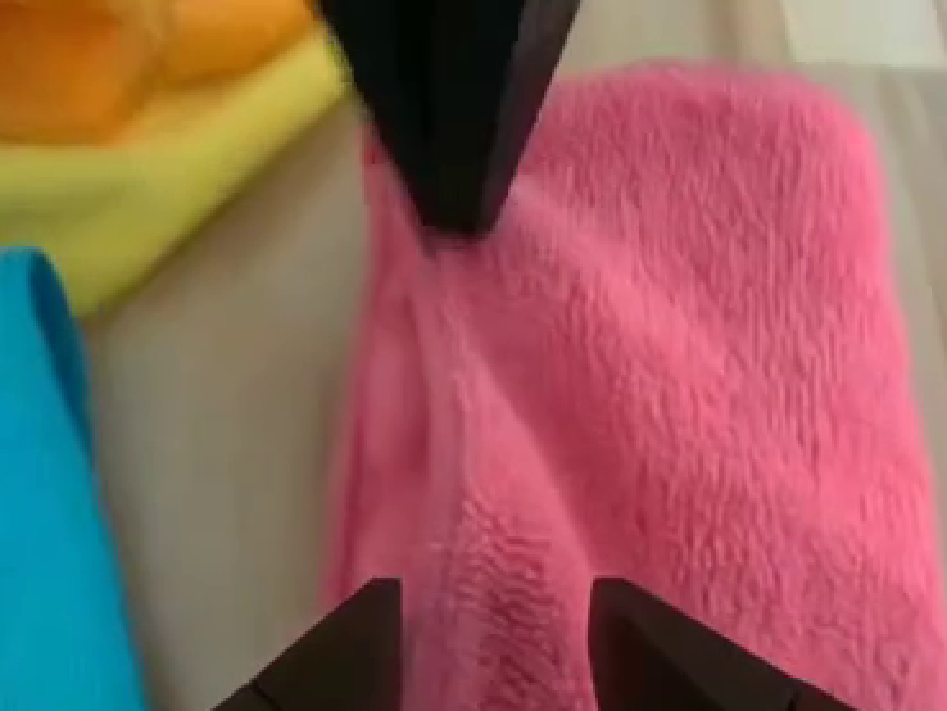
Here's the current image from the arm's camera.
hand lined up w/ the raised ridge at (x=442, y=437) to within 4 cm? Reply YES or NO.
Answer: YES
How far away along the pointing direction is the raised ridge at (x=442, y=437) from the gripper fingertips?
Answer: 2.5 cm
